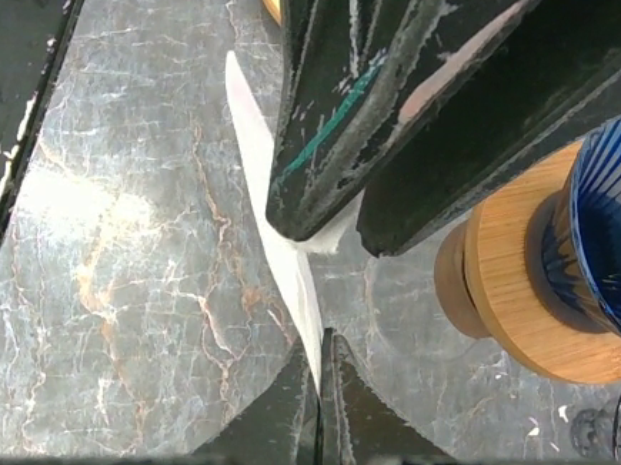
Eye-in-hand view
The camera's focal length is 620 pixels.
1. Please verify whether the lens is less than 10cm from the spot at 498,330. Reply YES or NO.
NO
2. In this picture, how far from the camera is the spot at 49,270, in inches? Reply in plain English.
Looking through the camera, the spot at 49,270 is about 13.1in away.
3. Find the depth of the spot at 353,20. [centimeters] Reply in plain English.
The distance between the lens and the spot at 353,20 is 9.0cm.
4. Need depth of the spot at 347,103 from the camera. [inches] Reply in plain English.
Seen from the camera, the spot at 347,103 lies at a depth of 3.6in.
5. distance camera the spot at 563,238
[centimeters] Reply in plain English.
The distance from the camera to the spot at 563,238 is 19.6cm.
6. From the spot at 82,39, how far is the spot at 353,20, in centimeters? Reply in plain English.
A straight line from the spot at 82,39 to the spot at 353,20 would be 31.8cm long.
